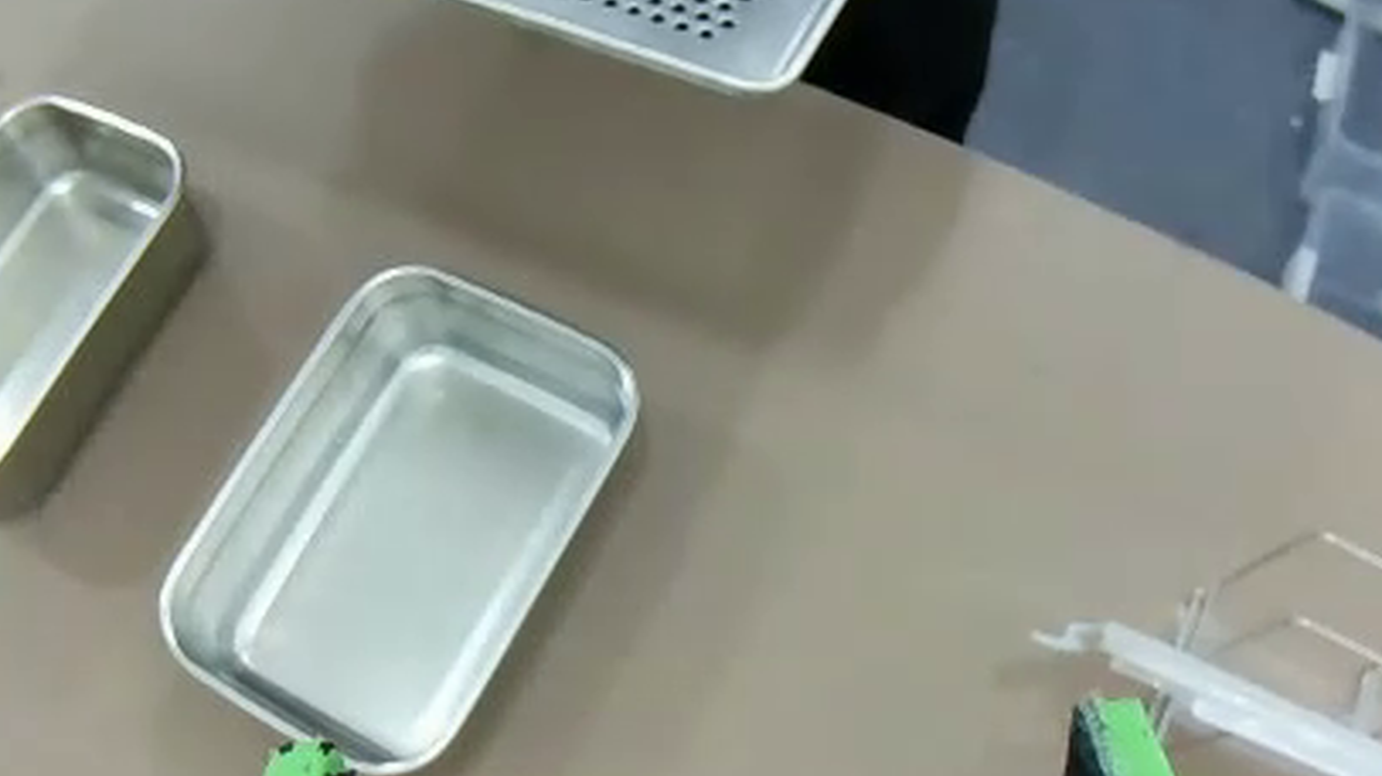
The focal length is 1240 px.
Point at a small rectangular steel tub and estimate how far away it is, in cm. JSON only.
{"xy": [362, 573], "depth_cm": 49.5}
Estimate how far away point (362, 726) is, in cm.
47.1
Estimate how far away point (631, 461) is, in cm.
51.2
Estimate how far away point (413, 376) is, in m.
0.53
